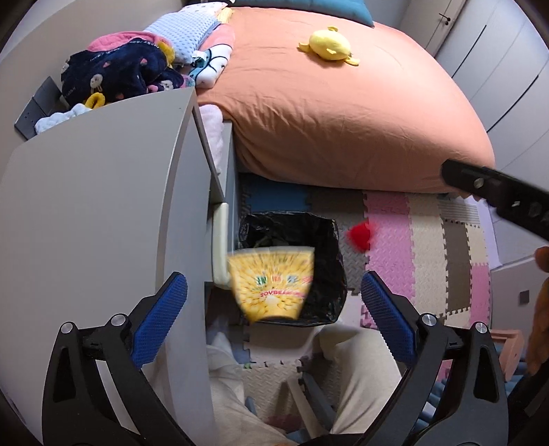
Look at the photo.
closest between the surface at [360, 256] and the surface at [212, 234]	the surface at [212, 234]
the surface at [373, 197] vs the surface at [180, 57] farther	the surface at [373, 197]
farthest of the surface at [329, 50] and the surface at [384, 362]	the surface at [329, 50]
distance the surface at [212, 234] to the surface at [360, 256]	70.4 centimetres
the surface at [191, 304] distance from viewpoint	22.6 centimetres
